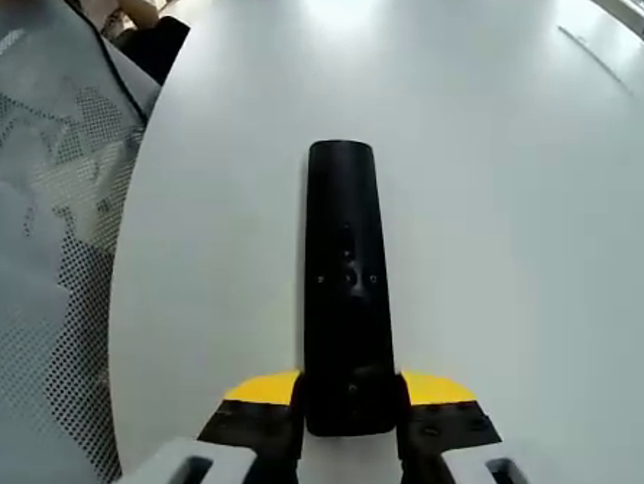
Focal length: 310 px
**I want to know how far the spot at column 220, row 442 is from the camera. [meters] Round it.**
Somewhere near 0.06 m.

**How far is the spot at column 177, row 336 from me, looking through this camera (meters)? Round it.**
Its depth is about 0.14 m.

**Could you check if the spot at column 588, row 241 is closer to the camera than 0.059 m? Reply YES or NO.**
NO

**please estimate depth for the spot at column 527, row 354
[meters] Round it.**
Roughly 0.12 m from the viewpoint.

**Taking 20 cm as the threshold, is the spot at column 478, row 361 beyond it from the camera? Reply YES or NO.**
NO

